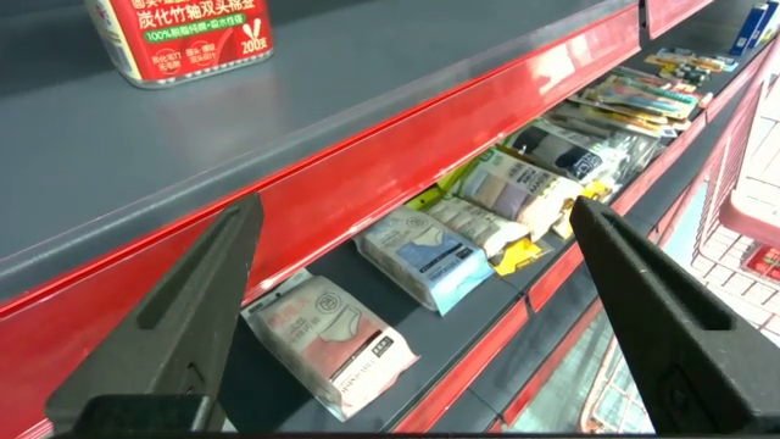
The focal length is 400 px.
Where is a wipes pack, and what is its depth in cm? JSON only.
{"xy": [432, 261], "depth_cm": 61.1}
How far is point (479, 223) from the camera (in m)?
0.672
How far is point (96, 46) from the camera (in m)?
0.261
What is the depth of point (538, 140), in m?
0.753
